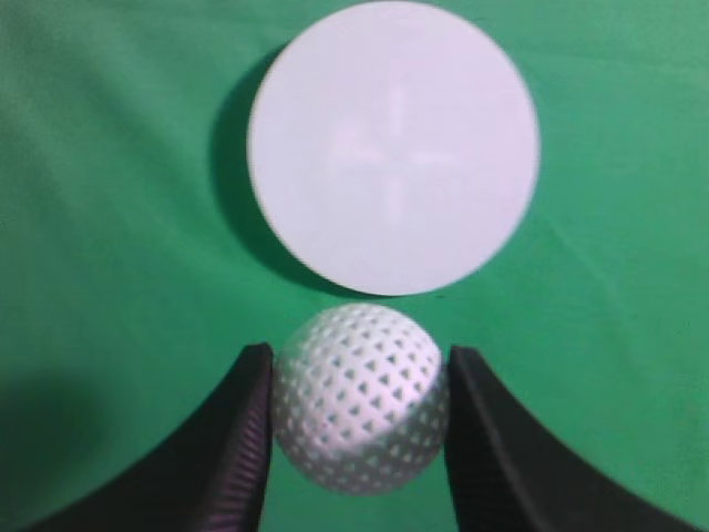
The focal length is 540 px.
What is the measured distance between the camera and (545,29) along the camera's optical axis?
22.9 cm

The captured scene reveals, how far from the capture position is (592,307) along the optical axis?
239 mm

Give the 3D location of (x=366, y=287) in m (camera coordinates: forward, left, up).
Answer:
(0.240, -0.005, -0.018)

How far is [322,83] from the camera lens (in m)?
0.227

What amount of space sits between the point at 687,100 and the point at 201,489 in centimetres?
24.0

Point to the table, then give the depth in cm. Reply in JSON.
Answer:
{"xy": [100, 222], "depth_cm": 25.5}

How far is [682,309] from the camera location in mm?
235

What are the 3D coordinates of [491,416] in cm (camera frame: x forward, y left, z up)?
(8.9, -2.2, -2.8)

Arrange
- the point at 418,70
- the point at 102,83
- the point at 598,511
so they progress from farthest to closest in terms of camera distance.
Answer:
1. the point at 102,83
2. the point at 418,70
3. the point at 598,511

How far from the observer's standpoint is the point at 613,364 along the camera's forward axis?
240 millimetres

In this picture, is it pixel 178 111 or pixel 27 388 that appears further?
pixel 27 388

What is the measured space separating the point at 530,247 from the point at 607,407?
79 mm

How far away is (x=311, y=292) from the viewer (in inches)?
9.83

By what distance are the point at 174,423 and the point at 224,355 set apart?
0.042 meters

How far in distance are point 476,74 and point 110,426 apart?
235 mm

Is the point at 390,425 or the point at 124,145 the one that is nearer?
the point at 390,425

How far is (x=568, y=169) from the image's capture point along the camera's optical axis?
23.4 centimetres

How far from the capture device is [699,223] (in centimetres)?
23.0
